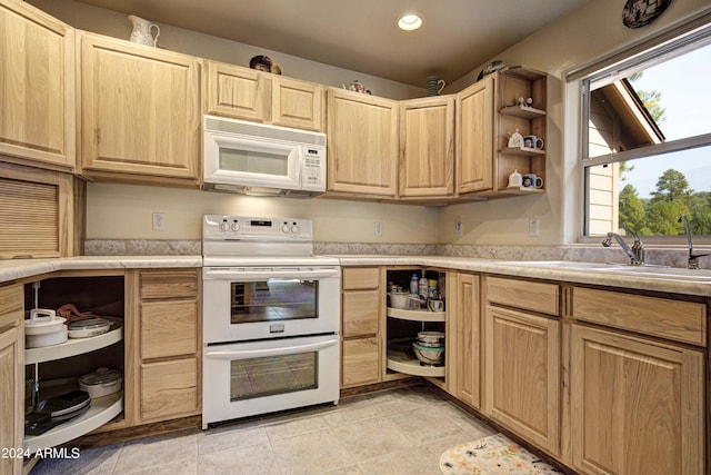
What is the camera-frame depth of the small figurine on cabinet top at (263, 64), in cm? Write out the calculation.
Edges: (248, 63), (281, 71)
Actual span across the line of sight: about 23.5 cm
Span in pixels = sqrt((281 - 248)^2 + (71 - 63)^2) = 34 px
Focal length: about 350 px
Distance = focal length * actual span / span in pixels = 350 * 23.5 / 34 = 241.9 cm
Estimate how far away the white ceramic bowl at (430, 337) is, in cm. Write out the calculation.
Edges: (417, 335), (444, 338)
Actual span across the line of sight: about 18.5 cm
Span in pixels = sqrt((444 - 417)^2 + (338 - 335)^2) = 27 px
Distance = focal length * actual span / span in pixels = 350 * 18.5 / 27 = 239.8 cm
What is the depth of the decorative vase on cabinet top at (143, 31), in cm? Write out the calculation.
Edges: (128, 20), (160, 28)
Actual span across the line of sight: about 20.2 cm
Span in pixels = sqrt((160 - 128)^2 + (28 - 20)^2) = 33 px
Distance = focal length * actual span / span in pixels = 350 * 20.2 / 33 = 214.2 cm
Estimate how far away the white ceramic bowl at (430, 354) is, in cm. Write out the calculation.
Edges: (412, 348), (444, 351)
Actual span across the line of sight: about 21.6 cm
Span in pixels = sqrt((444 - 412)^2 + (351 - 348)^2) = 32 px
Distance = focal length * actual span / span in pixels = 350 * 21.6 / 32 = 236.3 cm
